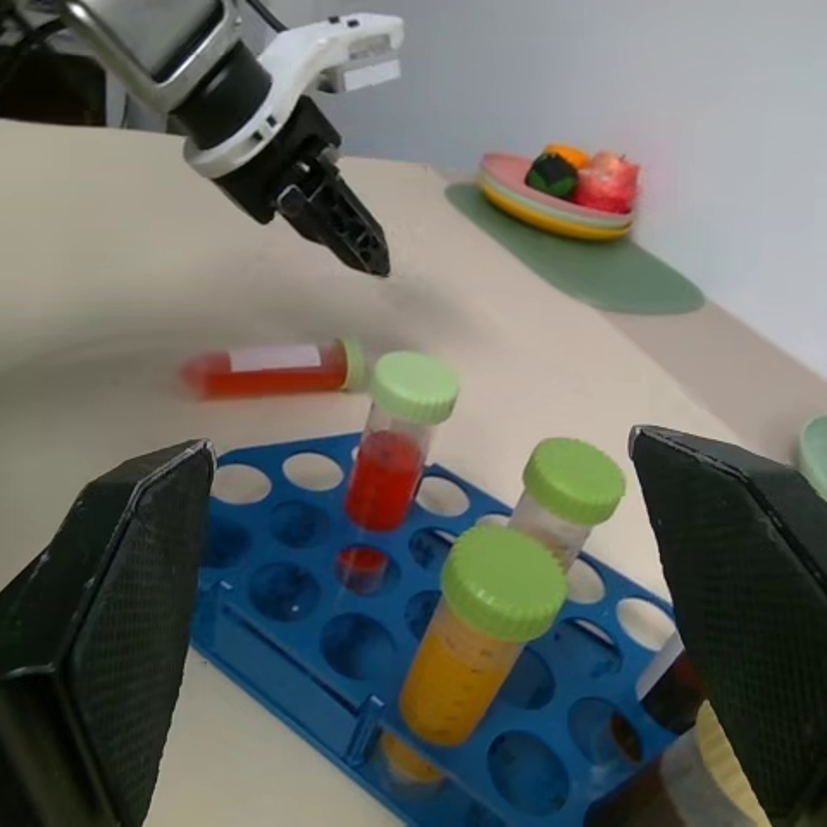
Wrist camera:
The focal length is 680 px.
**Would you mind estimating how wide the green cap at 503,584 is (cm)? Digits only.**
3.2

**In this picture, how far from the camera is the green cap at 503,584 (cm)? Digits only.**
18.6

